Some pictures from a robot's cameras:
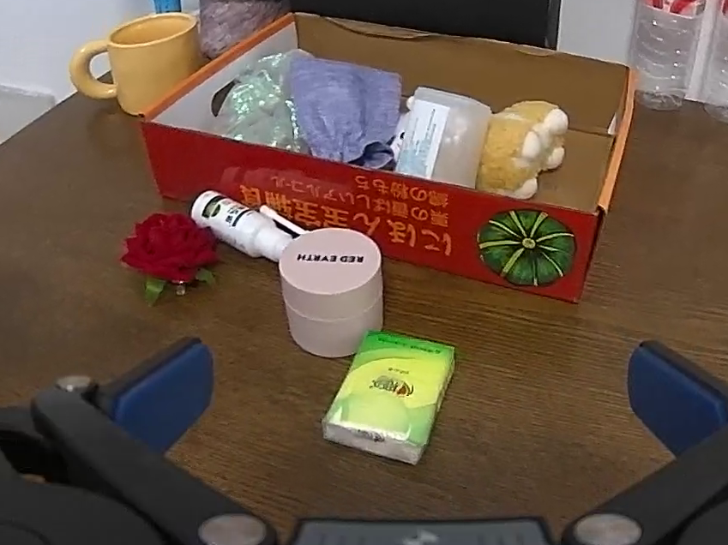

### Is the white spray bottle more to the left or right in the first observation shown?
left

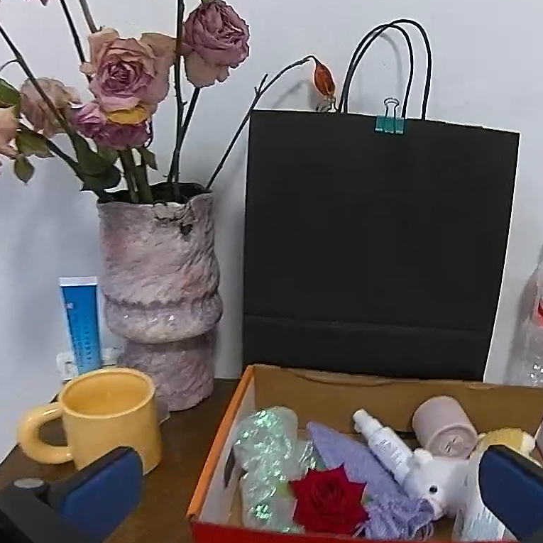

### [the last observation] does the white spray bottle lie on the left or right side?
right

